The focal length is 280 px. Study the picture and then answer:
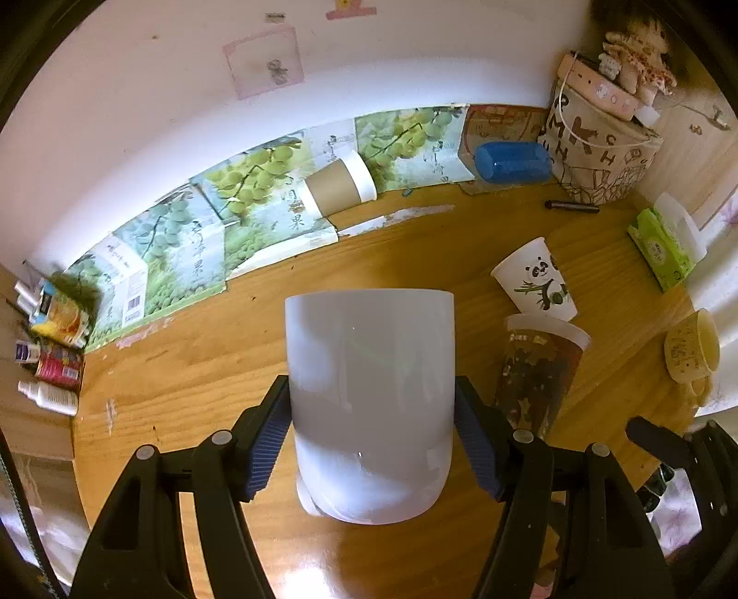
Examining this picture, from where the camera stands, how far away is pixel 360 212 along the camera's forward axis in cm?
34.6

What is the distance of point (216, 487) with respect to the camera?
0.170 ft

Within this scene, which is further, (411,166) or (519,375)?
(411,166)

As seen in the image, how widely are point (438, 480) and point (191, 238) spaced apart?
419mm

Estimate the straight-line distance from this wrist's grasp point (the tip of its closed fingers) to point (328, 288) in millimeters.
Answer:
191

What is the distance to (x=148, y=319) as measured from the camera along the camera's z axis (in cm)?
31.1

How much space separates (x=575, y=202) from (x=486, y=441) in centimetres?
44.2

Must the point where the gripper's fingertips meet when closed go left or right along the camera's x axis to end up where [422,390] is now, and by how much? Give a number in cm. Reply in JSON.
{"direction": "right", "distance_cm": 1.7}

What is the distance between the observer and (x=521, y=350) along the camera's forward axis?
205 mm

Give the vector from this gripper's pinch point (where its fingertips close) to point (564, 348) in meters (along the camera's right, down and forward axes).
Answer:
(0.154, -0.002, 0.054)

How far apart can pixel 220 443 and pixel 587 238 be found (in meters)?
0.456

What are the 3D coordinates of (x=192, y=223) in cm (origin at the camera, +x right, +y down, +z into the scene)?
(-24.8, -11.7, 32.8)

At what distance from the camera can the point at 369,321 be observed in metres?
0.085

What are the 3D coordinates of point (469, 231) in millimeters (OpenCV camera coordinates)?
(122, -93, 325)

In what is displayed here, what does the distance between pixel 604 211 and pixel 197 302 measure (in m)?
0.632

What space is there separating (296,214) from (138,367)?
0.307 meters

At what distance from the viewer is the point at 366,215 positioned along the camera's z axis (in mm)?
343

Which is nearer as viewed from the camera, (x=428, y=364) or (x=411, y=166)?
(x=428, y=364)

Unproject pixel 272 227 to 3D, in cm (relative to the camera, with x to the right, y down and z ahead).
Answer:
(-12.7, -10.5, 34.7)

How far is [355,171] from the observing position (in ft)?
0.955

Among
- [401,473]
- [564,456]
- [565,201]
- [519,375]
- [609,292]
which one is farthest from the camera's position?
[565,201]

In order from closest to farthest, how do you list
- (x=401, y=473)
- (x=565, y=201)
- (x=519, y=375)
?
(x=401, y=473) → (x=519, y=375) → (x=565, y=201)

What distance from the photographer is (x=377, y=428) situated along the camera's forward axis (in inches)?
3.30

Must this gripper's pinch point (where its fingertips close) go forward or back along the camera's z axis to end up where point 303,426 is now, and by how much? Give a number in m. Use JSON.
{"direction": "back", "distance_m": 0.037}

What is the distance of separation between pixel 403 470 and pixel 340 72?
0.333 metres

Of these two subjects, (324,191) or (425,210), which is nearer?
(324,191)

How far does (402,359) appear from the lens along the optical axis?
0.282ft
